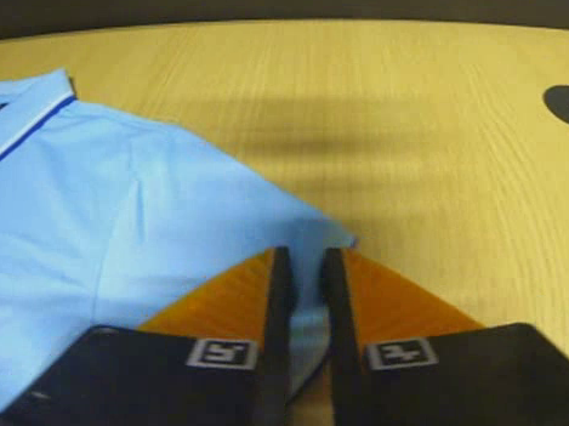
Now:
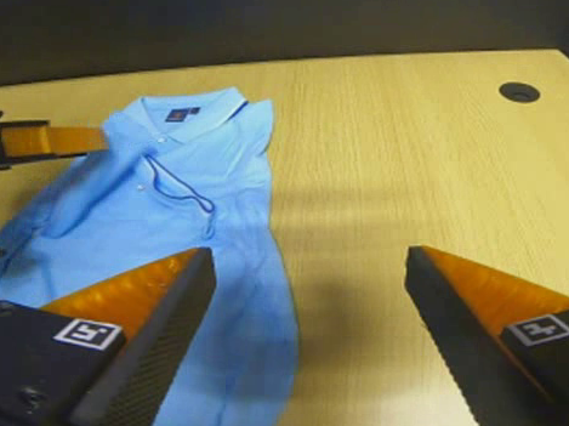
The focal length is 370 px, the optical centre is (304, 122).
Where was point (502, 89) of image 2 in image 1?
[550, 96]
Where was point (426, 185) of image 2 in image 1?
hidden
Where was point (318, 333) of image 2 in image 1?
out of view
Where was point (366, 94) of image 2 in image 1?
[288, 86]
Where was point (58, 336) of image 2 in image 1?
on the gripper
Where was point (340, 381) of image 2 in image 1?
out of view
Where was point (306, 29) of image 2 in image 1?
out of view
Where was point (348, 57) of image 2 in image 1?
[275, 15]
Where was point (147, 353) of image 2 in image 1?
on the gripper
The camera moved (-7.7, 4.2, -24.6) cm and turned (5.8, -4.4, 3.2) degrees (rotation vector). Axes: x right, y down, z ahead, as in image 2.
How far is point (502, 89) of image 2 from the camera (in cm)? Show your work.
In image 1: (550, 96)
Lens distortion: too large to triangulate
Estimated depth ≈ 46.1 cm
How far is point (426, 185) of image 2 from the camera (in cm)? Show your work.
In image 1: hidden, so can't triangulate
Estimated depth ≈ 34.6 cm
